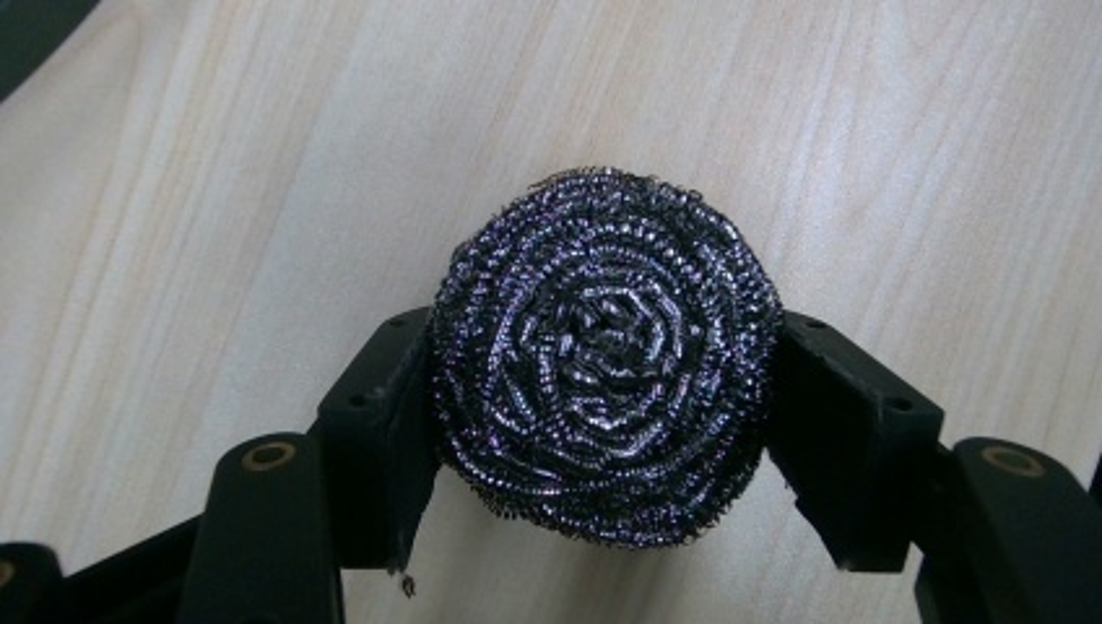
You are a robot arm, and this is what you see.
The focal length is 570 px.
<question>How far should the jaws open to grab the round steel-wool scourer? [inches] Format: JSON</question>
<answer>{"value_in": 2.1}</answer>
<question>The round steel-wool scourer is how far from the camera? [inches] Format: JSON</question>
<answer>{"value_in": 3.2}</answer>
